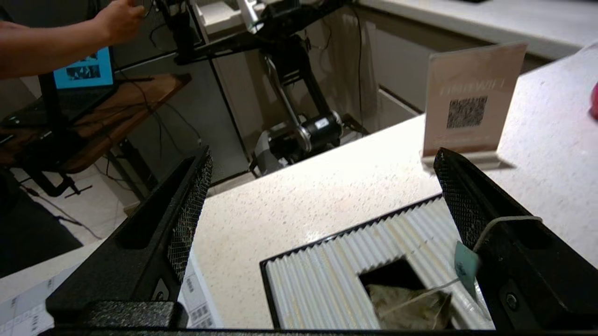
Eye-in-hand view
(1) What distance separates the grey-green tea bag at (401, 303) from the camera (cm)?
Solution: Approximately 15.7 cm
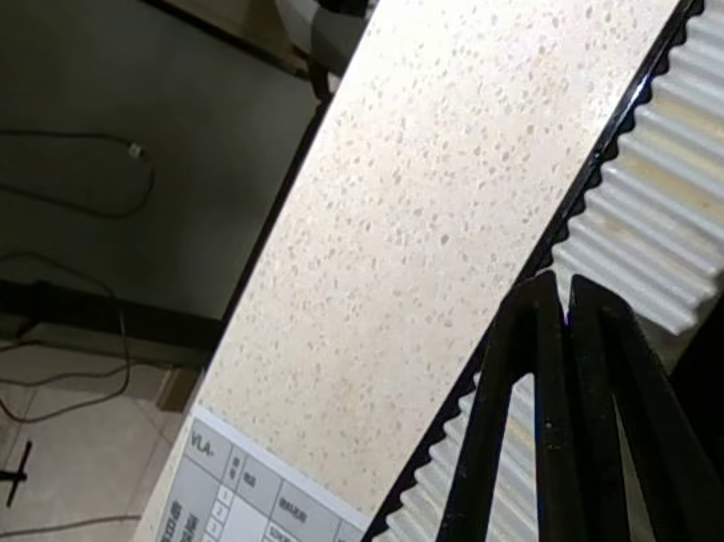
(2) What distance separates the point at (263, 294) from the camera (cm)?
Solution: Approximately 44.3 cm
